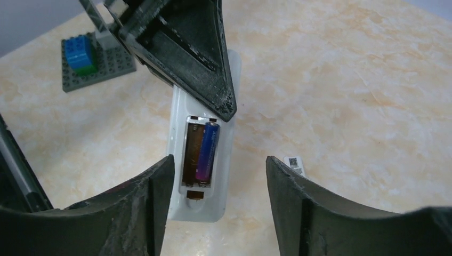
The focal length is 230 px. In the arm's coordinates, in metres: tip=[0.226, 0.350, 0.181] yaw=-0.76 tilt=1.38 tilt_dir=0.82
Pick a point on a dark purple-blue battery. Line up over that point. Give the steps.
Dark purple-blue battery: pixel (211, 135)
Going straight down, the gripper lands at: (222, 173)
Gap right in the image ≈ -0.007 m
Gap up in the image ≈ 0.021 m
Image right, in the arm's axes = (cos(yaw), sin(yaw)) = (cos(-0.76), sin(-0.76)) = (0.725, -0.689)
Image up, in the arm's axes = (-sin(yaw), cos(yaw)) = (0.689, 0.725)
Move = gap right × image right + gap up × image up = -0.007 × (0.725, -0.689) + 0.021 × (0.689, 0.725) = (0.009, 0.020) m
Target = tip + move = (0.226, 0.350) + (0.009, 0.020) = (0.235, 0.370) m
Distance to move = √(0.009² + 0.020²) = 0.022 m
Lined up before moving (within 0.02 m)? 0.022 ≥ 0.02, so no
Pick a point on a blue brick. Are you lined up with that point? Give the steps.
Blue brick: pixel (77, 45)
Going straight down, the gripper lands at: (222, 173)
Gap right in the image ≈ -0.247 m
Gap up in the image ≈ 0.252 m
Image right, in the arm's axes = (cos(yaw), sin(yaw)) = (cos(-0.76), sin(-0.76)) = (0.725, -0.689)
Image up, in the arm's axes = (-sin(yaw), cos(yaw)) = (0.689, 0.725)
Move = gap right × image right + gap up × image up = -0.247 × (0.725, -0.689) + 0.252 × (0.689, 0.725) = (-0.005, 0.353) m
Target = tip + move = (0.226, 0.350) + (-0.005, 0.353) = (0.221, 0.703) m
Distance to move = √((-0.005)² + 0.353²) = 0.353 m
Lined up (within 0.02 m)? 0.353 ≥ 0.02, so no
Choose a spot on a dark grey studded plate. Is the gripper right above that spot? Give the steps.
Dark grey studded plate: pixel (115, 60)
Going straight down, the gripper lands at: (222, 173)
Gap right in the image ≈ -0.203 m
Gap up in the image ≈ 0.260 m
Image right, in the arm's axes = (cos(yaw), sin(yaw)) = (cos(-0.76), sin(-0.76)) = (0.725, -0.689)
Image up, in the arm's axes = (-sin(yaw), cos(yaw)) = (0.689, 0.725)
Move = gap right × image right + gap up × image up = -0.203 × (0.725, -0.689) + 0.260 × (0.689, 0.725) = (0.032, 0.328) m
Target = tip + move = (0.226, 0.350) + (0.032, 0.328) = (0.258, 0.678) m
Distance to move = √(0.032² + 0.328²) = 0.330 m
Lined up (within 0.02 m)? 0.330 ≥ 0.02, so no
